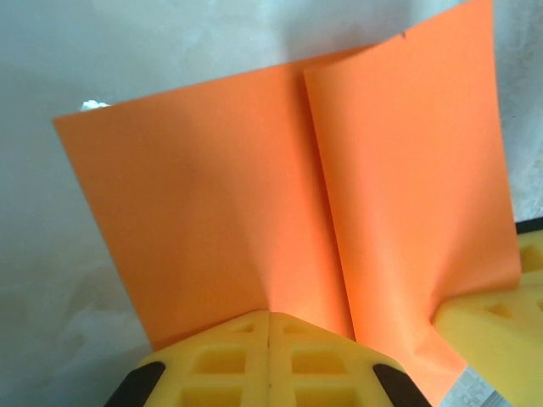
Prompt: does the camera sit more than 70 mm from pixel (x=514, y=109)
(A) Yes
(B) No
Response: (A) Yes

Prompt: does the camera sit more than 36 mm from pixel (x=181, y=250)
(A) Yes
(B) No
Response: (A) Yes

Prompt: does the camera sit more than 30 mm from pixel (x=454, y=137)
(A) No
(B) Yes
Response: (B) Yes

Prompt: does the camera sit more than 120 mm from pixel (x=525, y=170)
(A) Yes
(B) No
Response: (A) Yes

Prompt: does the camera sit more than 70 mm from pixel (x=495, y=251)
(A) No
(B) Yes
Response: (B) Yes

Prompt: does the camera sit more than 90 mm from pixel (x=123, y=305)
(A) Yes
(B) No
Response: (B) No

